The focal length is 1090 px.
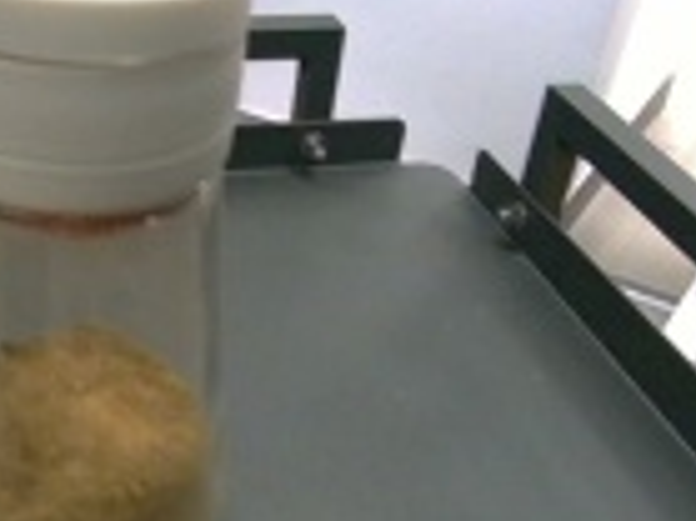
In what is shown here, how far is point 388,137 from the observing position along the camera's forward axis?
0.40 meters

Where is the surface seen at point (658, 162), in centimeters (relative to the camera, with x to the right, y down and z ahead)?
(8.2, -2.5, 32.1)

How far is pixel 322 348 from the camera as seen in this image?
307mm

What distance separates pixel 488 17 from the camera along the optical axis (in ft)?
6.31

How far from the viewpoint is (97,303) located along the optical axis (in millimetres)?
176

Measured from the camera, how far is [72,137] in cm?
15.8

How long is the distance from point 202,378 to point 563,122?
186mm

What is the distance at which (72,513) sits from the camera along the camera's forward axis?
194 millimetres

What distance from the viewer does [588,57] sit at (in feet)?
6.23

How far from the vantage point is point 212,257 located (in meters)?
0.20

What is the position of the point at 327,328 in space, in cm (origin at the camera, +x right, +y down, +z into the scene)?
(-0.7, 2.0, 31.5)

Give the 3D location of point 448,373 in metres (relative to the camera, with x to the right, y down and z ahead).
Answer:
(0.026, 0.031, 0.304)

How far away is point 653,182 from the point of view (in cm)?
30.9

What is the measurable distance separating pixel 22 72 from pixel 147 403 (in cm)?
6.6

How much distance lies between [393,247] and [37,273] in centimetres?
19.7

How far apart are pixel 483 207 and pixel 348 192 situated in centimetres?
4.6

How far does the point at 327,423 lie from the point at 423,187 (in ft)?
0.46
